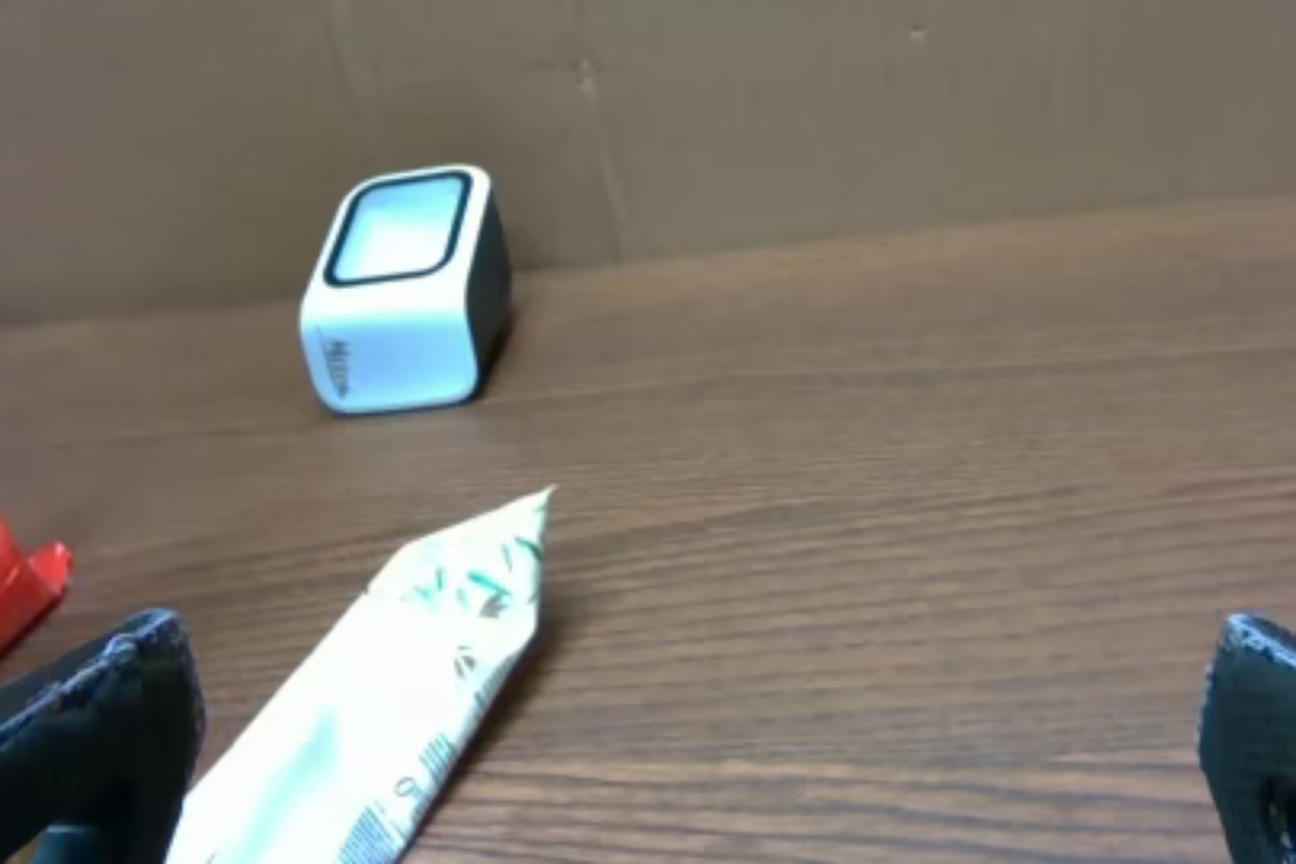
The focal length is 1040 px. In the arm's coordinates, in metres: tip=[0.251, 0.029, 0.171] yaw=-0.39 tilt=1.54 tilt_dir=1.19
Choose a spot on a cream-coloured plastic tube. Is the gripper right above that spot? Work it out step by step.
Cream-coloured plastic tube: at (315, 792)
Going straight down, the gripper lands: below the image
Error right in the image ~ -0.132 m
Error up in the image ~ 0.120 m
Image right, in the arm's axes = (cos(yaw), sin(yaw)) = (cos(-0.39), sin(-0.39)) = (0.925, -0.380)
Image up, in the arm's axes = (-sin(yaw), cos(yaw)) = (0.380, 0.925)
Move = error right * image right + error up * image up = -0.132 * (0.925, -0.380) + 0.120 * (0.380, 0.925) = (-0.077, 0.161) m
Goal = tip + move = (0.251, 0.029) + (-0.077, 0.161) = (0.174, 0.190) m
Length of the move = sqrt((-0.077)**2 + 0.161**2) = 0.178 m
Lined up (within 0.02 m)? 0.178 >= 0.02, so no
